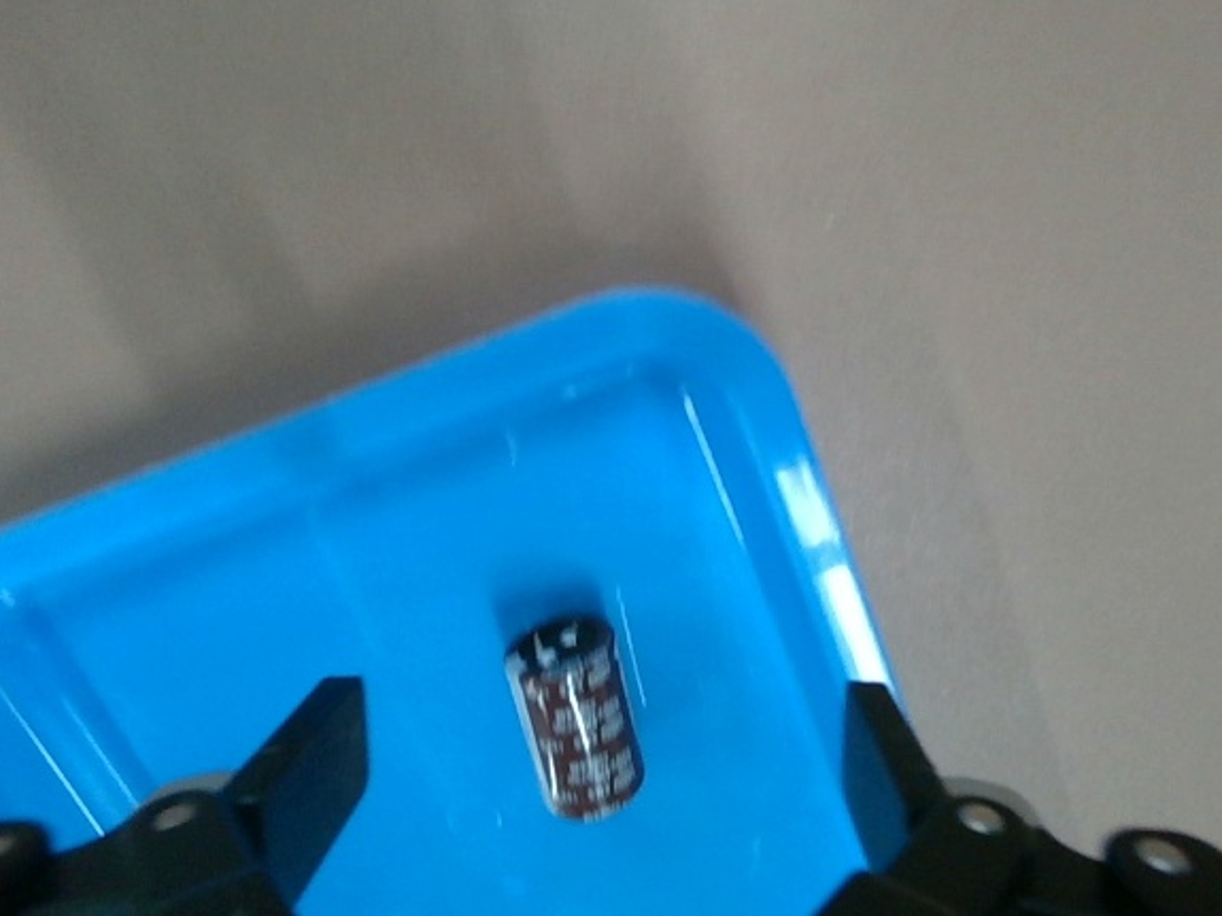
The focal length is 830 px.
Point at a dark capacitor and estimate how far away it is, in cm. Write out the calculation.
Position in the image: (576, 723)
Opposite edges: (550, 618), (607, 816)
Span in the image = sqrt((607 - 550)^2 + (816 - 618)^2) = 206 px
Actual span: about 5.3 cm
Depth = focal length * actual span / span in the image = 830 * 5.3 / 206 = 21.4 cm
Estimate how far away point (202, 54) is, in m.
0.193
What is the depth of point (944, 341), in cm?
21.5
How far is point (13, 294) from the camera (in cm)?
20.8
